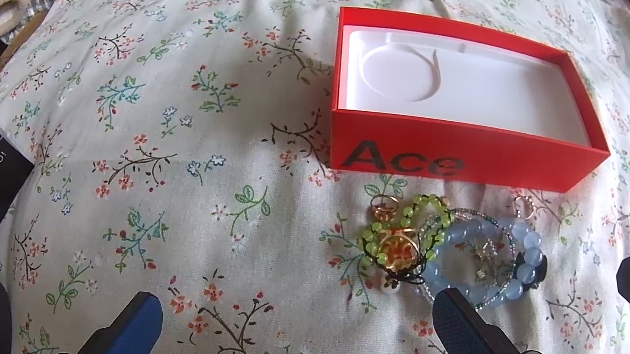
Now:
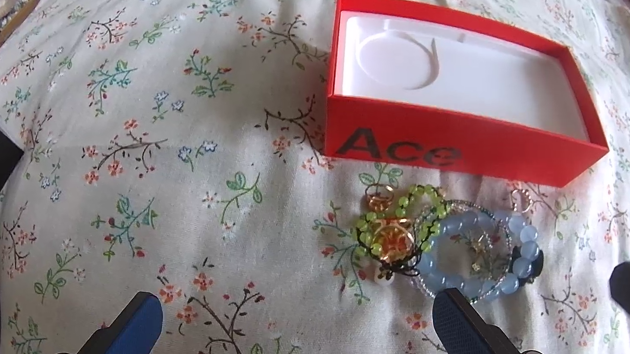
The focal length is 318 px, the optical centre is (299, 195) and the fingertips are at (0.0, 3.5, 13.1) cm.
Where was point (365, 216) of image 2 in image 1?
[371, 227]
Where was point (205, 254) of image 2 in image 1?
[215, 266]
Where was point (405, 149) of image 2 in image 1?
[409, 160]
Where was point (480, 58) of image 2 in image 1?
[481, 68]
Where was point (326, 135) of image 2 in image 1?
[331, 148]
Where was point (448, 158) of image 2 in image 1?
[452, 168]
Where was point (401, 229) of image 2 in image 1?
[406, 239]
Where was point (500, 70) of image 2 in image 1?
[501, 79]
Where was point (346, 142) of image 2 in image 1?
[351, 154]
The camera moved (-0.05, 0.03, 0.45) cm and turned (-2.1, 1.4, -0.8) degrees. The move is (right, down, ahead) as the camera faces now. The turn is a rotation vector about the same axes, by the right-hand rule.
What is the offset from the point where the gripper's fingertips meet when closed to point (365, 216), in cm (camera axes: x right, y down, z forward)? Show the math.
In image 1: (371, 227)
Lens distortion: small
Without the rotation = (371, 227) rotated by (2.1, -1.4, 0.8) degrees = (362, 216)
Shift in x = 362 - 365 = -3 px, too small to triangulate
Depth: about 17.4 cm
Right of the camera = (x - centre x) * depth / focal length = (365 - 299) * 17.4 / 318 = 3.6 cm
Down from the camera = (y - centre y) * depth / focal length = (216 - 195) * 17.4 / 318 = 1.1 cm
Offset = (right, down, depth) - fingertips = (3.6, 1.1, 17.4) - (0.0, 3.5, 13.1) = (3.6, -2.4, 4.3) cm
Is that point where the fingertips would close? no
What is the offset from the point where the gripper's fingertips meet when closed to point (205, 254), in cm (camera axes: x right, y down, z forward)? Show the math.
In image 1: (215, 266)
Lens distortion: small
Without the rotation = (215, 266) rotated by (2.1, -1.4, 0.8) degrees = (206, 253)
Shift in x = 206 - 205 = 1 px, too small to triangulate
Depth: about 16.3 cm
Right of the camera: about -5.0 cm
Down from the camera: about 3.2 cm
Offset = (right, down, depth) - fingertips = (-5.0, 3.2, 16.3) - (0.0, 3.5, 13.1) = (-5.0, -0.3, 3.2) cm
Is that point where the fingertips would close? no
